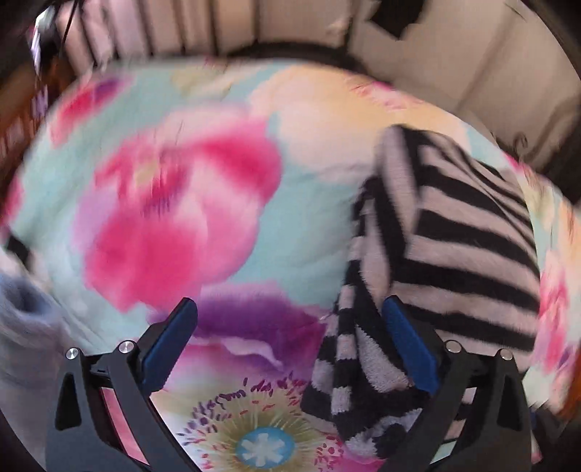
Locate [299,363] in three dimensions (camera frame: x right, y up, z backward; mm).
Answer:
(7, -73, -116)

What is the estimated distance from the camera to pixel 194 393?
100 millimetres

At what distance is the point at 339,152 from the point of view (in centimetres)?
17.0

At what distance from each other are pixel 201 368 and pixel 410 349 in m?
0.111

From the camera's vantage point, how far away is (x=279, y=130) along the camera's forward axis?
17.2cm

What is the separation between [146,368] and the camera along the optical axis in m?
0.057

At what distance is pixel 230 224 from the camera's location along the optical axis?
14.3 centimetres

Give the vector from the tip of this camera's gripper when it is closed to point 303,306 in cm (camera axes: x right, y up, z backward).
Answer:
(0.9, -0.7, 0.0)

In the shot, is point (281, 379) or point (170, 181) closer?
point (281, 379)

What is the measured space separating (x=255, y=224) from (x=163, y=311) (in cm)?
8.3

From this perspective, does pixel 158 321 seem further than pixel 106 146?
No

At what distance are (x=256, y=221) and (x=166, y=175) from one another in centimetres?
8.1

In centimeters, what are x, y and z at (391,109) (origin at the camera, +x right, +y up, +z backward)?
(11.3, 14.0, -19.5)

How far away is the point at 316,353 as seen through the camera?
120 mm

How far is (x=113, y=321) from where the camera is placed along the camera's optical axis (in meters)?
0.110

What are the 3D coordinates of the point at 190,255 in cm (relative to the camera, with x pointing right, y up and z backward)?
(-6.3, -1.1, -13.4)

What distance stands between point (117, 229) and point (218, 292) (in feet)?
0.312

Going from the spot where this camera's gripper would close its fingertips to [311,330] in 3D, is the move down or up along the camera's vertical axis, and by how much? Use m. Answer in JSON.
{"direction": "down", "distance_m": 0.021}

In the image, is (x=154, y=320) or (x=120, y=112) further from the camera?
(x=120, y=112)

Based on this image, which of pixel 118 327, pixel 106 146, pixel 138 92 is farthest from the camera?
pixel 138 92

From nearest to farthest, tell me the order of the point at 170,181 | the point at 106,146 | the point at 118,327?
the point at 118,327, the point at 170,181, the point at 106,146

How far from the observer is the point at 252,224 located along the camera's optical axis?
14.5 centimetres

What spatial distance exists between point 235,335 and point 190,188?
0.105 meters

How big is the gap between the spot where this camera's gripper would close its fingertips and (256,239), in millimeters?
41

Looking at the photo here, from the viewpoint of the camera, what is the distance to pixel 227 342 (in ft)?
0.380

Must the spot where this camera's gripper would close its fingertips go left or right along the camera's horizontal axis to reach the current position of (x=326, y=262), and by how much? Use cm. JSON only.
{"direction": "right", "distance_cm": 2.5}
